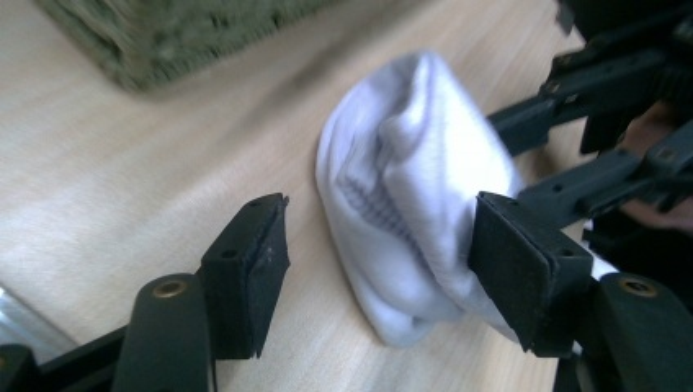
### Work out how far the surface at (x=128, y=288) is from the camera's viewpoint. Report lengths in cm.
roughly 8.5 centimeters

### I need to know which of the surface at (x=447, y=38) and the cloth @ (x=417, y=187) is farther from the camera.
the surface at (x=447, y=38)

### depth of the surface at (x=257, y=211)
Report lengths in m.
roughly 0.082 meters

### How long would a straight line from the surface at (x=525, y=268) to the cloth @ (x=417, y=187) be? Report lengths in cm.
roughly 3.4 centimeters

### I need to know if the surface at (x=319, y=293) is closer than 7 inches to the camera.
yes

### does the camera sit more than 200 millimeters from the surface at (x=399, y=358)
no

